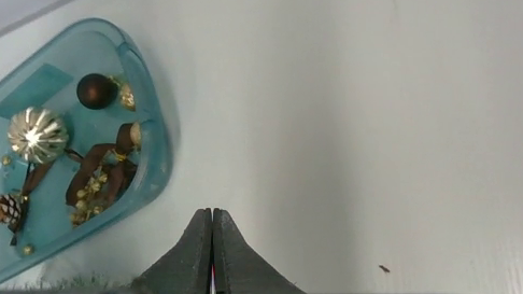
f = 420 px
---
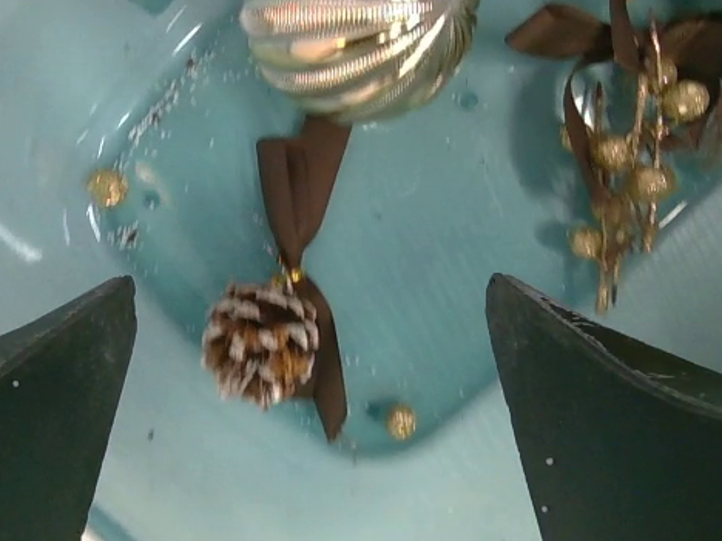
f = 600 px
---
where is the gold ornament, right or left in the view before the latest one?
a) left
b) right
a

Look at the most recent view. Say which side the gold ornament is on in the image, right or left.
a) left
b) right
a

